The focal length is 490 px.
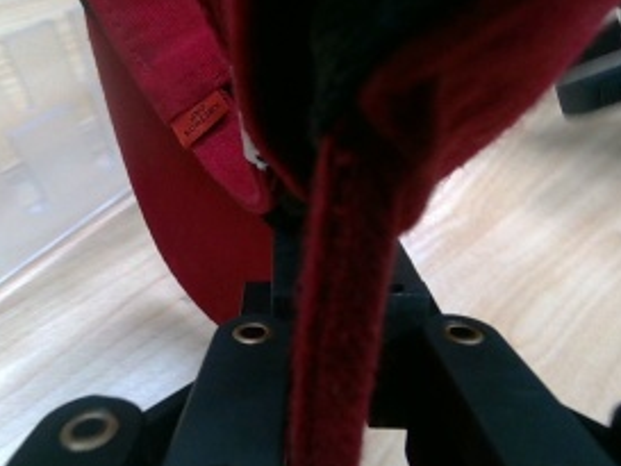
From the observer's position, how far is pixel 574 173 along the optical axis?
0.998 ft

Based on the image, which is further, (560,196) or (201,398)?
(560,196)

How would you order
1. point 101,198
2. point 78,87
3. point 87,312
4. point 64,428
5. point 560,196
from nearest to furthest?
point 64,428
point 87,312
point 101,198
point 78,87
point 560,196

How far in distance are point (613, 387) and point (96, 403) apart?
224 mm

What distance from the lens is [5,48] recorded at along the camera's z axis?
228 mm

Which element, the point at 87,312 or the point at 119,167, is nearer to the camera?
the point at 87,312

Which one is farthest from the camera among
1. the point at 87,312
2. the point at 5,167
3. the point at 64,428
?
the point at 87,312

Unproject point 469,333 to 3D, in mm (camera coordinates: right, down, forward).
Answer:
(24, 15, 77)

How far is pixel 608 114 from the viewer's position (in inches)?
13.76

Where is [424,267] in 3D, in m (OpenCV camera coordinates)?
(0.056, 0.017, 0.247)

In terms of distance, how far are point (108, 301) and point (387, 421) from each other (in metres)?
0.17

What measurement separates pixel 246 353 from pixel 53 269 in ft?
0.62

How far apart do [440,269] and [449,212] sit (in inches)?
1.61

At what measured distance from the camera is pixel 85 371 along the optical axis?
0.638 feet

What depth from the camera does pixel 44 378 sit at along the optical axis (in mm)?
190

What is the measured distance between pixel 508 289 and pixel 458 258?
28 mm

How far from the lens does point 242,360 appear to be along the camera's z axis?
68 millimetres

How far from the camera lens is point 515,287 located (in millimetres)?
244

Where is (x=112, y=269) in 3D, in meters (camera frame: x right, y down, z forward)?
(-0.094, 0.017, 0.227)

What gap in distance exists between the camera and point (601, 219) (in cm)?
28.1

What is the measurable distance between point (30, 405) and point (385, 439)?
5.43 inches

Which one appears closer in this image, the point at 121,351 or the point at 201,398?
the point at 201,398

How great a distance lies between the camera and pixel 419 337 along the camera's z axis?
0.08 m
